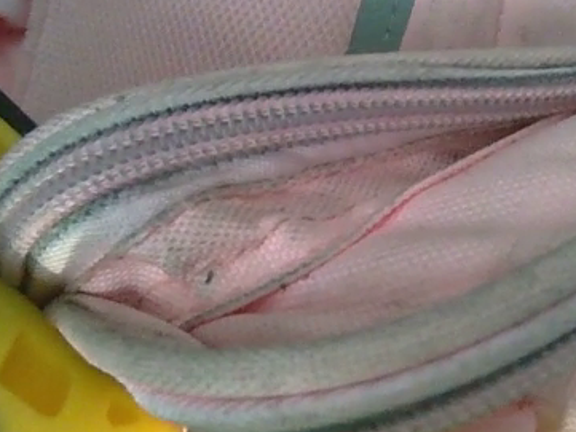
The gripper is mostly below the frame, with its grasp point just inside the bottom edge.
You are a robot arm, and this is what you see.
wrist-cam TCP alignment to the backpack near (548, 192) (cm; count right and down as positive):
[+2, -4]
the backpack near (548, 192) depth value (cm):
8
